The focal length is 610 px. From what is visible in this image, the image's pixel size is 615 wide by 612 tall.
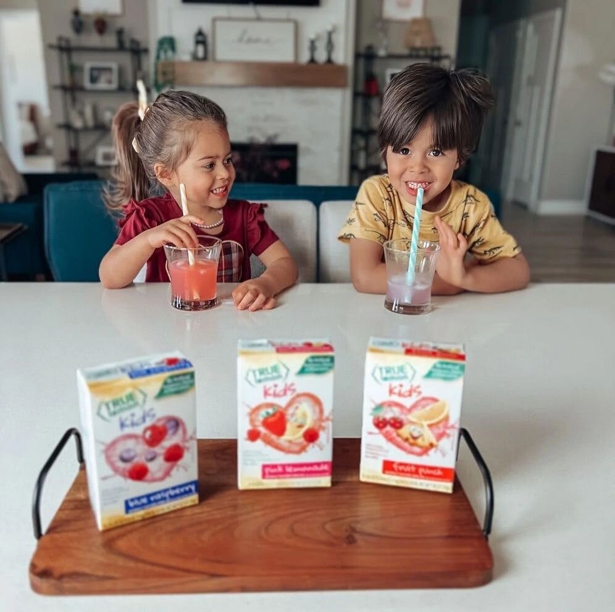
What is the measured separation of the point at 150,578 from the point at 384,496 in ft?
0.72

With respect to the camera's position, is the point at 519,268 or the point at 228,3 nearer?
the point at 519,268

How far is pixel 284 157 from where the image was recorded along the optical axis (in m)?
5.62

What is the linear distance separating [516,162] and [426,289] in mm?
6346

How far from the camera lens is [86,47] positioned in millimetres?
5434

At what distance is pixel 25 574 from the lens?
497mm

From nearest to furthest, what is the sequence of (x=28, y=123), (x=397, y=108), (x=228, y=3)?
(x=397, y=108), (x=228, y=3), (x=28, y=123)

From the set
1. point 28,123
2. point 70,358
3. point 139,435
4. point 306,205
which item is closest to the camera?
point 139,435

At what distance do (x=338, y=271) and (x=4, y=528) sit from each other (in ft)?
3.83

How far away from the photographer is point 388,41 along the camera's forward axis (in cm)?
559

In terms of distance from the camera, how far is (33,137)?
951 centimetres

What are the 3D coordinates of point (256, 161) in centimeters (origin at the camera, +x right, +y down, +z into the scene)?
(-46, -130, 552)

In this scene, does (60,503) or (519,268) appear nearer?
(60,503)

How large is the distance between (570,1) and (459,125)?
18.5ft

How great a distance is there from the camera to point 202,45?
5320 mm

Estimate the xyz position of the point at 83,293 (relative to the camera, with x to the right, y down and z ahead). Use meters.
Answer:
(-0.43, -0.02, 1.17)

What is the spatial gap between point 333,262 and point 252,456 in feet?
3.59

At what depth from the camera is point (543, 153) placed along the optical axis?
246 inches

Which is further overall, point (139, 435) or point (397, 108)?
point (397, 108)

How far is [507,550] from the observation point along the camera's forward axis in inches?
21.2

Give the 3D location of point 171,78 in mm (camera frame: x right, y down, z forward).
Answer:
(-1175, -1963, 5289)

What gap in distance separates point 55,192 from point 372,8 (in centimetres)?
422

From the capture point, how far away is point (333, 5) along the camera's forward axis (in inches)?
209
